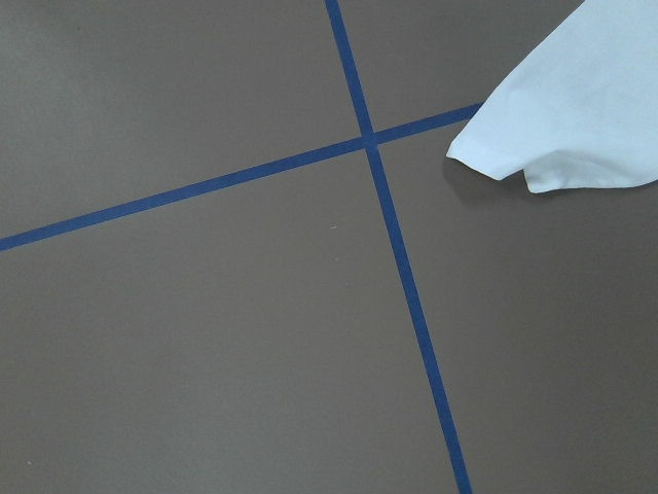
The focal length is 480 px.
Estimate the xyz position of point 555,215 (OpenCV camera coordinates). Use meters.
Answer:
(0.177, -0.027, 0.373)

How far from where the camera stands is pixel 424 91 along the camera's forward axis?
0.381 m

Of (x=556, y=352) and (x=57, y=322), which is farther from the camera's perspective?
(x=57, y=322)

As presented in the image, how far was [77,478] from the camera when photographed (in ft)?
1.286

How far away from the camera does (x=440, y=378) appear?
14.80 inches

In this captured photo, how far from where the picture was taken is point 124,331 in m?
0.392

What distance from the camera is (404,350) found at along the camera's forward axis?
0.378 meters

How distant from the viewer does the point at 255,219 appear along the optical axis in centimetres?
38.7

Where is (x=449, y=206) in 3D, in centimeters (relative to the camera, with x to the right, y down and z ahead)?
(9.5, -3.4, 37.8)

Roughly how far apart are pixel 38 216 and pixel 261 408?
0.244 meters

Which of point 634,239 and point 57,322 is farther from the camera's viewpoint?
point 57,322

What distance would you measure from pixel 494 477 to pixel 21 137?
18.64 inches

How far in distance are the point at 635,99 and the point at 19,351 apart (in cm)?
53.7

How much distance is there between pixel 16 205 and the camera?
1.311ft

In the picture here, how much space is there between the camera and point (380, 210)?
1.251ft

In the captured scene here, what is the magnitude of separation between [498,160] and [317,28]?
0.587ft

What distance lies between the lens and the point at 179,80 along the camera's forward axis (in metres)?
0.393

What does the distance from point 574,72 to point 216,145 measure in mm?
289

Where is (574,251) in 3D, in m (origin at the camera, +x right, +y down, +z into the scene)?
(0.190, 0.001, 0.372)

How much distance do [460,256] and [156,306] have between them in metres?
0.248
